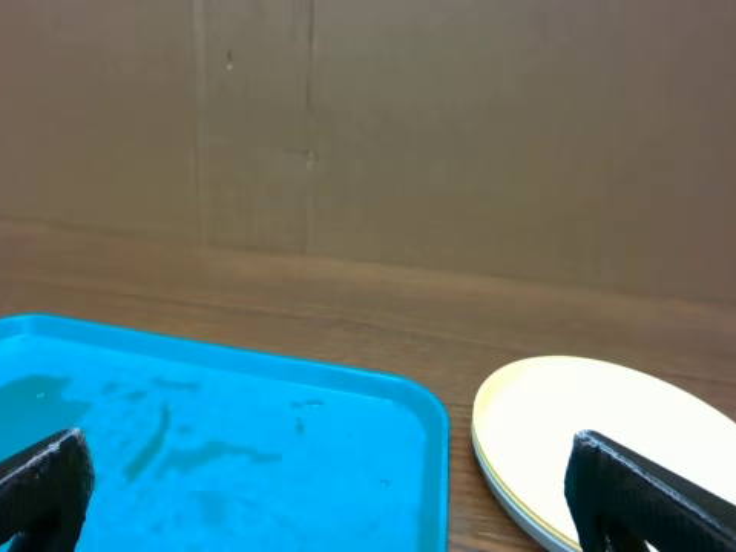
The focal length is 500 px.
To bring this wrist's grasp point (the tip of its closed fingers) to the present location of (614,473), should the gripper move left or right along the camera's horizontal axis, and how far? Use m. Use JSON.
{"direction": "right", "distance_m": 0.048}

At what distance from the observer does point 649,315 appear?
56.7cm

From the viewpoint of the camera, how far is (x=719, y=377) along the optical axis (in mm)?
466

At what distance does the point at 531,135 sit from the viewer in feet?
1.865

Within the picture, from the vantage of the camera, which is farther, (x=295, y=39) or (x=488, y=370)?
(x=295, y=39)

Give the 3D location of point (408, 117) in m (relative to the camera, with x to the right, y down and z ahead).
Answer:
(0.046, -0.183, 0.578)

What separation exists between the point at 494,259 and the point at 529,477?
34.1cm

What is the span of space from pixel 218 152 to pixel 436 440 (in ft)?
1.488

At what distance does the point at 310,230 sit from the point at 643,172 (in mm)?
388

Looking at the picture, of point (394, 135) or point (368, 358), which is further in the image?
point (394, 135)

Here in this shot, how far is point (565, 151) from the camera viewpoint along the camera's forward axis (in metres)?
0.570

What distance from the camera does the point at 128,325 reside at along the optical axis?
18.30 inches

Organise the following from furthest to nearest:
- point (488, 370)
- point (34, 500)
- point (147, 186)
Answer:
point (147, 186) > point (488, 370) > point (34, 500)

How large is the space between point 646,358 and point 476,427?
23.9cm

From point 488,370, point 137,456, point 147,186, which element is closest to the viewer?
point 137,456

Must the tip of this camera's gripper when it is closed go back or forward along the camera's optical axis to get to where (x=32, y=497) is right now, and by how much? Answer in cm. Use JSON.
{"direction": "back", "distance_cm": 2.2}

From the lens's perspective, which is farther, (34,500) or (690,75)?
(690,75)

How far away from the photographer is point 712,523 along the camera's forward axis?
0.065m

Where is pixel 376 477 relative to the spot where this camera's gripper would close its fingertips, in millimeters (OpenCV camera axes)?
(13, 96, 230)

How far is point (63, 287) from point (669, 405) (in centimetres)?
58.4

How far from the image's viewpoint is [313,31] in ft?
1.823

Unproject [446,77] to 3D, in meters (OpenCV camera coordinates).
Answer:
(0.086, -0.220, 0.557)

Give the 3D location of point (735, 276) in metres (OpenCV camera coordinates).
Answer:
(0.416, 0.001, 0.598)

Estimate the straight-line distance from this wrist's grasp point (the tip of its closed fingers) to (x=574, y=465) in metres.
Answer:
0.047

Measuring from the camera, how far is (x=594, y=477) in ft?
0.293

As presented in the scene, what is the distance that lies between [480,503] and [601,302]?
1.151ft

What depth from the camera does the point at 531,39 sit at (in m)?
0.533
